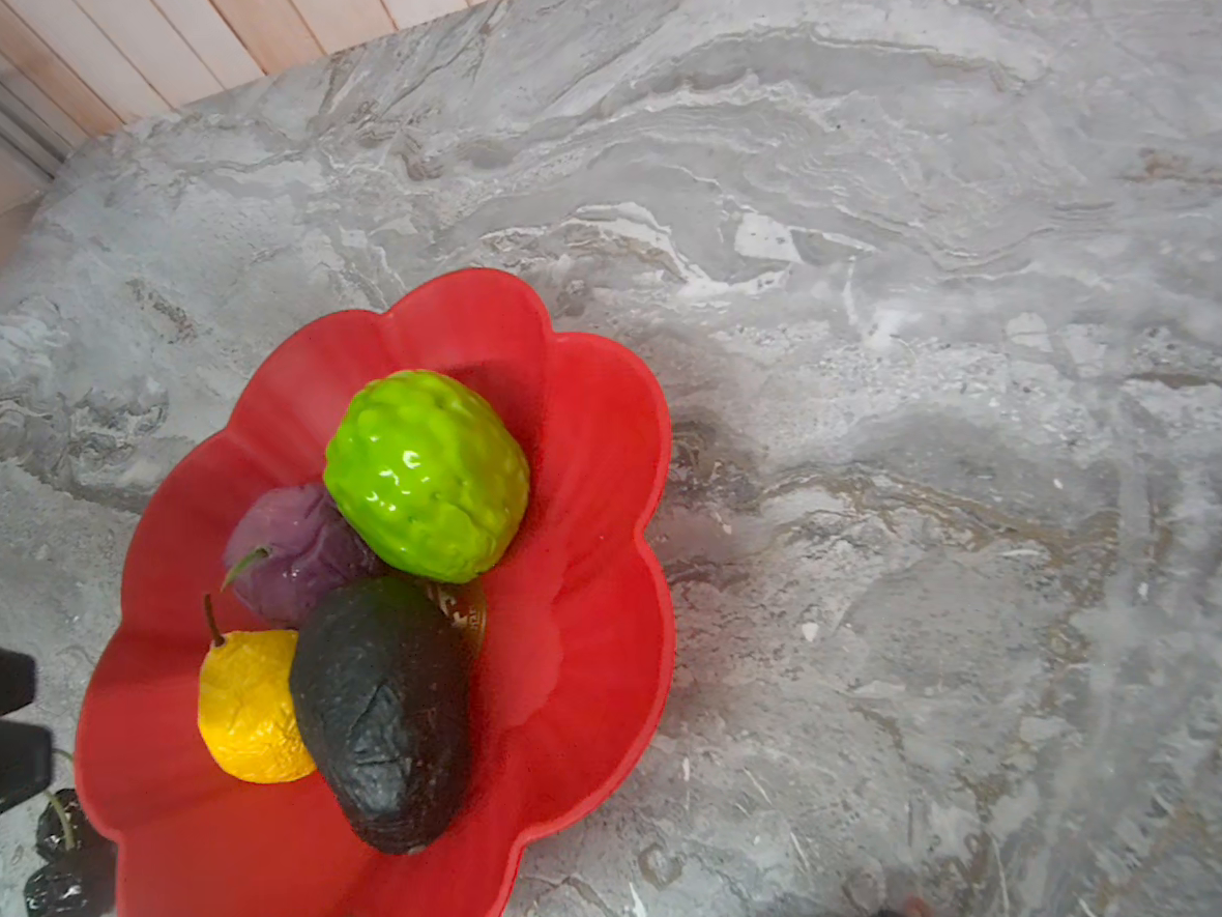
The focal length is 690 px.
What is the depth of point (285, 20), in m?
0.523
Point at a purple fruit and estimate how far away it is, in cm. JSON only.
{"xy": [294, 553], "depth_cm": 26.2}
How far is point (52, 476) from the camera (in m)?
0.451
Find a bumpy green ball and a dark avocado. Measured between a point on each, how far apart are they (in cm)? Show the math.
Bumpy green ball: at (425, 462), depth ≈ 23.1 cm
Dark avocado: at (383, 657), depth ≈ 22.7 cm
Offset in the image plane ≈ 6.1 cm
Depth offset = 23.1 − 22.7 = 0.4 cm
Total distance = √(offset in the image plane² + depth offset²) = √(6.1² + 0.4²) = 6.1 cm
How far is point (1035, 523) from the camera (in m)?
0.214
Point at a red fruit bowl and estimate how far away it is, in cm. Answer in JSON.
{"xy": [245, 868], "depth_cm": 24.7}
